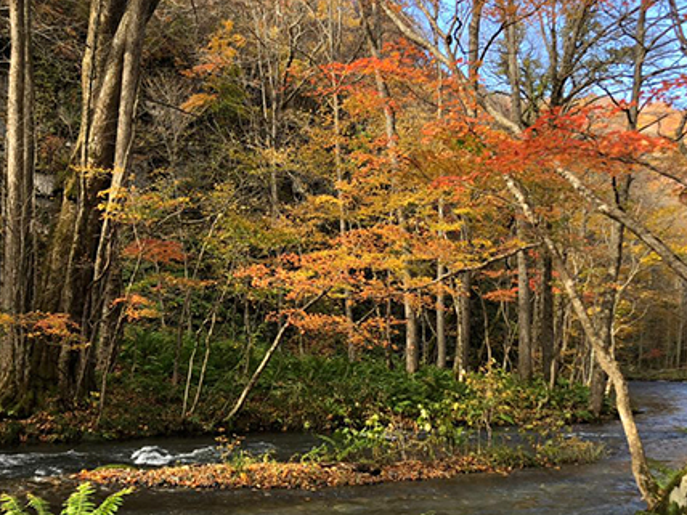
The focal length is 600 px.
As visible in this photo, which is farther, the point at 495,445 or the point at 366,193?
the point at 366,193

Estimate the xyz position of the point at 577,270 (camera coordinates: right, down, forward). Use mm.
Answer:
(7488, 425, 19837)

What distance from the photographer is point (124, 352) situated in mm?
14571

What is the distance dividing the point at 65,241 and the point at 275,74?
11.2 metres

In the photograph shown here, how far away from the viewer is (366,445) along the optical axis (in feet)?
32.9

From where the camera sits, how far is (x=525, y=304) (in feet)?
57.9

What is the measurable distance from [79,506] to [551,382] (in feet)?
55.2

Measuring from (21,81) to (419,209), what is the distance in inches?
366

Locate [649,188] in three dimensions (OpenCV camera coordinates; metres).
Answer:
(12.06, -2.71, 24.63)

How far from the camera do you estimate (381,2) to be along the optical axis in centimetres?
707

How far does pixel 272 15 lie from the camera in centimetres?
2149

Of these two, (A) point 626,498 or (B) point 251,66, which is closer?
(A) point 626,498

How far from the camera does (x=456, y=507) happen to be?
739 cm

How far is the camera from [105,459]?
9.50 m

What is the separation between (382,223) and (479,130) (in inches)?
295

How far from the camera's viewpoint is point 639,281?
32.4 metres

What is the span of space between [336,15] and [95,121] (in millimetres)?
10887

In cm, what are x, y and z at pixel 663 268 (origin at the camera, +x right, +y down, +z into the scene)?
(1865, 68, 3628)

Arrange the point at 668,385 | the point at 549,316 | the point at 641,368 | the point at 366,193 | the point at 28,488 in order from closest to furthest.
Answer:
the point at 28,488 < the point at 366,193 < the point at 549,316 < the point at 668,385 < the point at 641,368

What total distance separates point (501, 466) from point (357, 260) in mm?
4846

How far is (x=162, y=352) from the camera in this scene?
14929mm

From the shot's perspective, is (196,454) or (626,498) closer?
(626,498)

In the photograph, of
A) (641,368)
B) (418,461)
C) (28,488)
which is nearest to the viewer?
(28,488)
